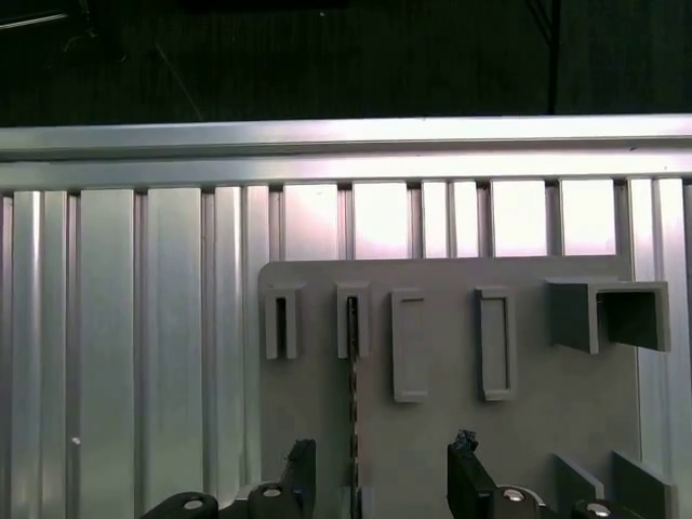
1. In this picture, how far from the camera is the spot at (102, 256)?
24.4 centimeters
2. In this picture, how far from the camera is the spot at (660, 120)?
24.4 centimeters
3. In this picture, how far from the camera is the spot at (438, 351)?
23.5 centimeters
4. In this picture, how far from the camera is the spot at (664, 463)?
23.8 centimeters
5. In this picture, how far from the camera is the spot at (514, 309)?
22.5 centimeters
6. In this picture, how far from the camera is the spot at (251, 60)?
107.5 centimeters
